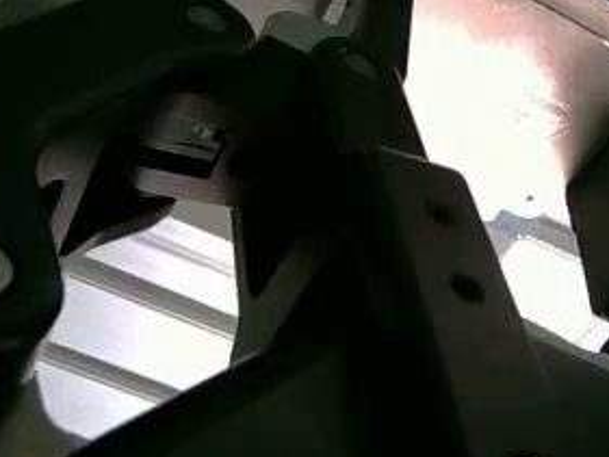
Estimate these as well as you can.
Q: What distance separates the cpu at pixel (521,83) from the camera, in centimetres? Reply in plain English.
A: The cpu at pixel (521,83) is at a depth of 13.9 cm.
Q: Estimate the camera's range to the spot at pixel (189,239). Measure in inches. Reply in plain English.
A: The range from the camera to the spot at pixel (189,239) is 10.2 in.
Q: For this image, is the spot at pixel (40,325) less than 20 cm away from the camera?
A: yes
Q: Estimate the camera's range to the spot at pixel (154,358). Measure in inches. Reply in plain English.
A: The estimated depth of the spot at pixel (154,358) from the camera is 11.5 in.
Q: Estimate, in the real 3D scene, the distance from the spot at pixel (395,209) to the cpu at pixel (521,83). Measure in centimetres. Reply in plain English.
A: The distance of the spot at pixel (395,209) from the cpu at pixel (521,83) is about 6.5 cm.
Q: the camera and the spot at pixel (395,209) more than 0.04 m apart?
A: yes
